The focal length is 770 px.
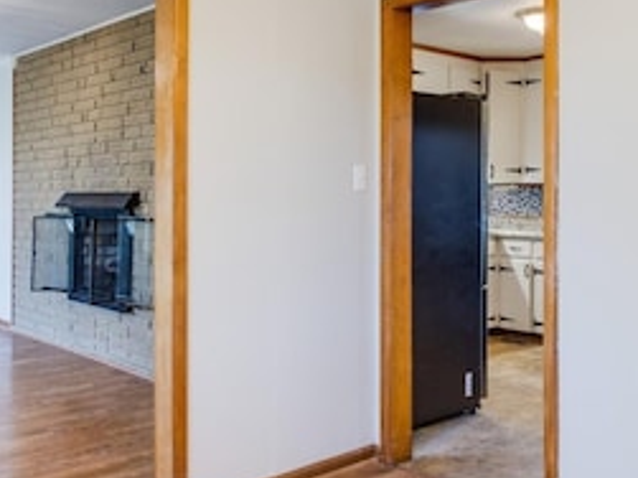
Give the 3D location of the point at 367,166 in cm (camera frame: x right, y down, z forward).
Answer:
(23, -35, 362)

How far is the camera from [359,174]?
3.60 meters

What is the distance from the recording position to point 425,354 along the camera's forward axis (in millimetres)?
4216

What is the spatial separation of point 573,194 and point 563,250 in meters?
0.22

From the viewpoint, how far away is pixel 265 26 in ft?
10.5

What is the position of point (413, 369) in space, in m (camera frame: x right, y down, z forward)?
(0.51, 0.69, 4.12)

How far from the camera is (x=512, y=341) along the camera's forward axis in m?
6.61

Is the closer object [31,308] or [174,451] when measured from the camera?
[174,451]

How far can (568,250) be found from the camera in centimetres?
290

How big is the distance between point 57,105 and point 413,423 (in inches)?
157

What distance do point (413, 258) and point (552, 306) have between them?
3.82 ft

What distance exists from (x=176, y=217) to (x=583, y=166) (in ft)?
5.11

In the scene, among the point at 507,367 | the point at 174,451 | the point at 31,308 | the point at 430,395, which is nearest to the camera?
the point at 174,451

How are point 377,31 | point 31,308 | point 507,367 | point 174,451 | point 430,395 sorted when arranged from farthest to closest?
point 31,308 → point 507,367 → point 430,395 → point 377,31 → point 174,451

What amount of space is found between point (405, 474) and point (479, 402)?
114 centimetres

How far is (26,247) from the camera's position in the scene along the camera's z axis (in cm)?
681

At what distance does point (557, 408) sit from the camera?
9.75 feet

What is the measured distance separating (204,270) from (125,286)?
2.45m

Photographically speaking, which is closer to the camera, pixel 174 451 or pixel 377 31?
pixel 174 451

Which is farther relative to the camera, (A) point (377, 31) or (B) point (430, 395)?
(B) point (430, 395)

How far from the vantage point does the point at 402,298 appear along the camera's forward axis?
12.1ft

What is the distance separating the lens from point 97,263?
570 cm

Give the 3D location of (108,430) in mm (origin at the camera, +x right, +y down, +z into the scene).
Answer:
(-1118, 1012, 4168)
